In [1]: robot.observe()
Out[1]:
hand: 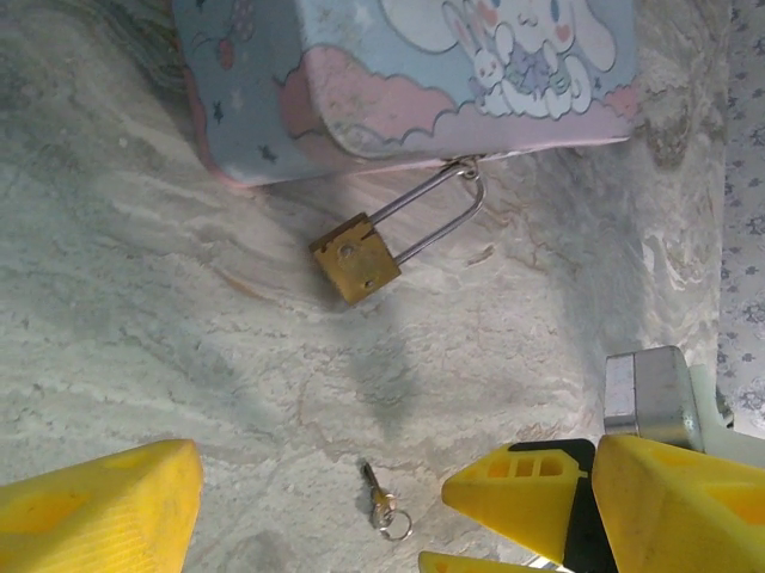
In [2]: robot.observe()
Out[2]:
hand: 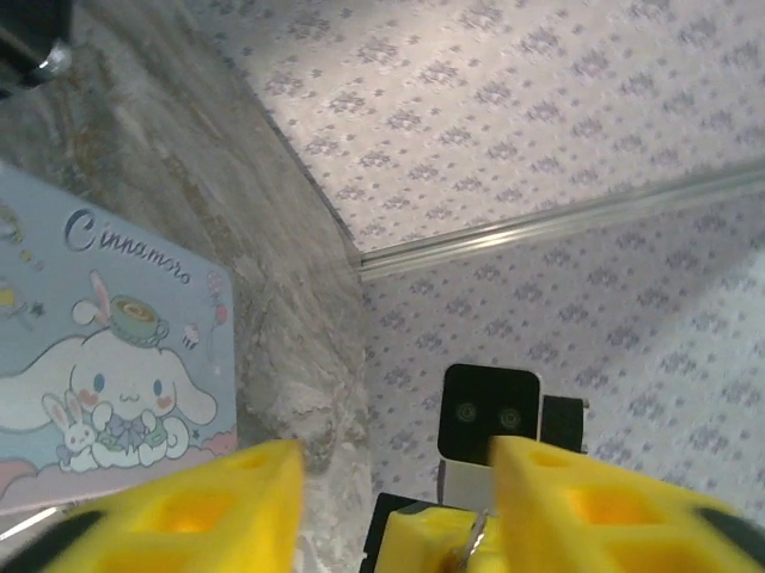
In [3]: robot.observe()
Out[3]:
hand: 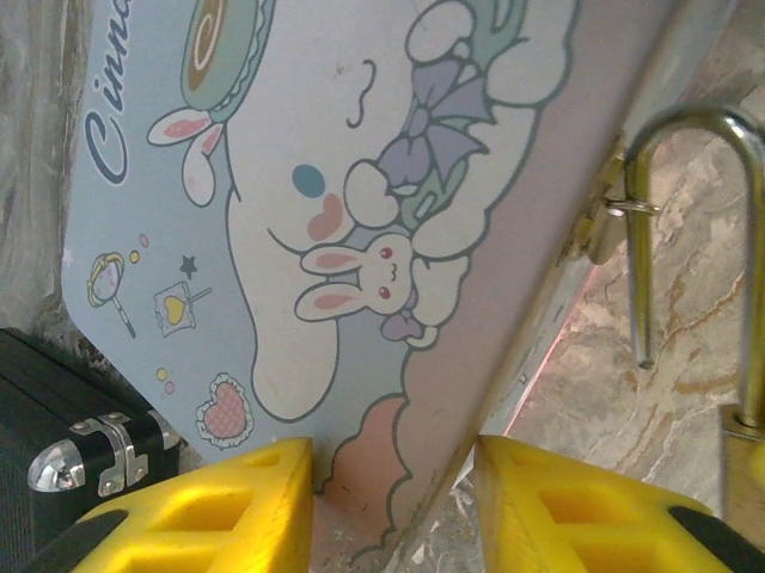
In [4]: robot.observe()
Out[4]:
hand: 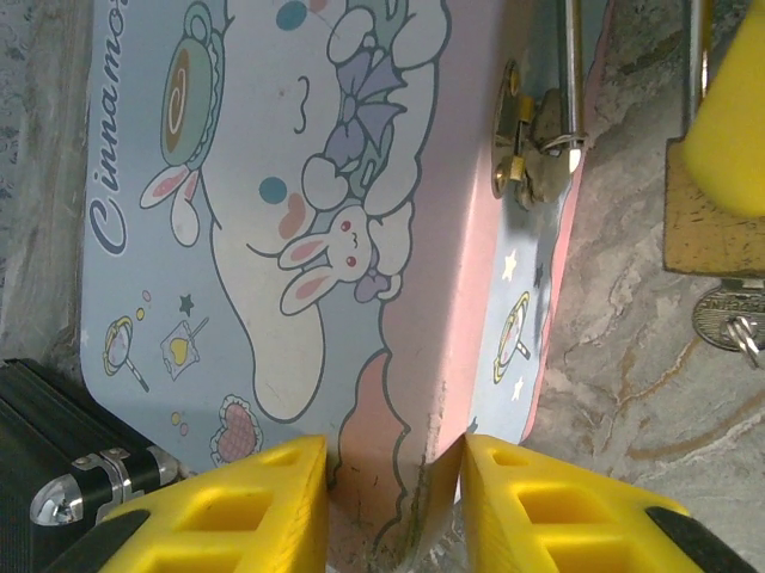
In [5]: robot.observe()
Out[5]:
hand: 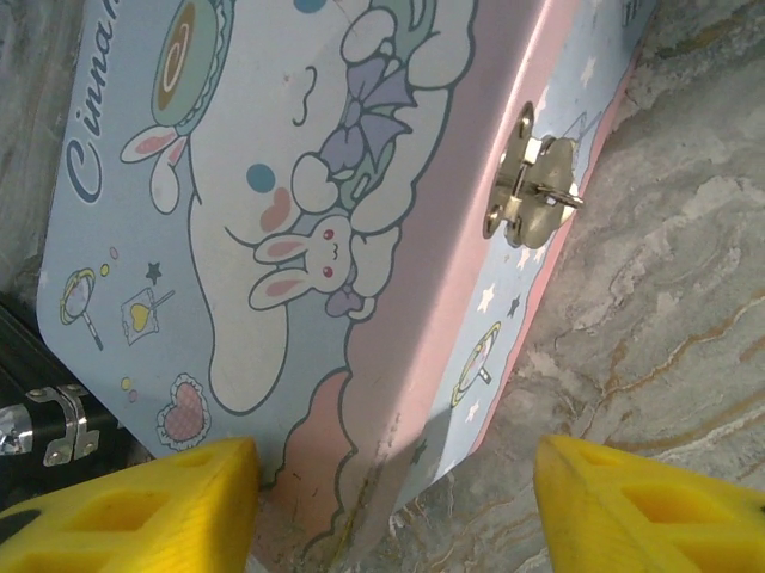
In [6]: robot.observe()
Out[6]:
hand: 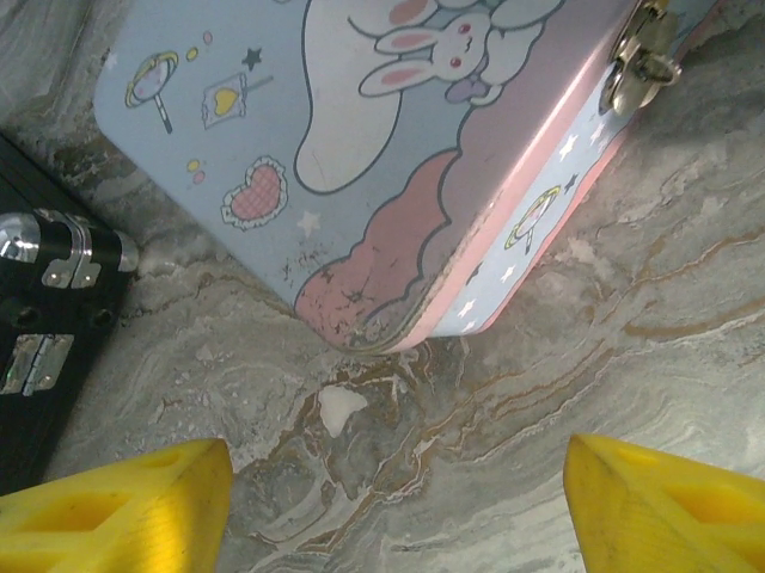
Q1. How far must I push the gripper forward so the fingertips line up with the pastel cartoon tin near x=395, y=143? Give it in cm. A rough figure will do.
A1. 3 cm

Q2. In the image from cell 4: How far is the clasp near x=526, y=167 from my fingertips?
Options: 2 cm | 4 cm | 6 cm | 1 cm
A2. 6 cm

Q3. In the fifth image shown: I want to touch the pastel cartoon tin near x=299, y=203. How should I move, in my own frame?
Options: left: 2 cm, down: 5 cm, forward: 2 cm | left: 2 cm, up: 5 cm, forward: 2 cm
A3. left: 2 cm, up: 5 cm, forward: 2 cm

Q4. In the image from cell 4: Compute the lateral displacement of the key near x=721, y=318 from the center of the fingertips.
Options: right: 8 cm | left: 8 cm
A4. right: 8 cm

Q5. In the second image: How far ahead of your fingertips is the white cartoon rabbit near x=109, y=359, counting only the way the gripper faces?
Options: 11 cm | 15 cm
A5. 11 cm

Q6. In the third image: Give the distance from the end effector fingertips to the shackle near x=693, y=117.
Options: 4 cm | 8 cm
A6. 8 cm

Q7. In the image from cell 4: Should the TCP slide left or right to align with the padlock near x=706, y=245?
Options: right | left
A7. right

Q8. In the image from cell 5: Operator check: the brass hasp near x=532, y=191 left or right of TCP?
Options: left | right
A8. right

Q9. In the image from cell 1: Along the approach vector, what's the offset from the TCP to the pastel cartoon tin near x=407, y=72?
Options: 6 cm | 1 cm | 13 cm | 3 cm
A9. 6 cm

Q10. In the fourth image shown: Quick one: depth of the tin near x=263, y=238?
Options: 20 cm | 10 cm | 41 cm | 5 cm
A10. 10 cm

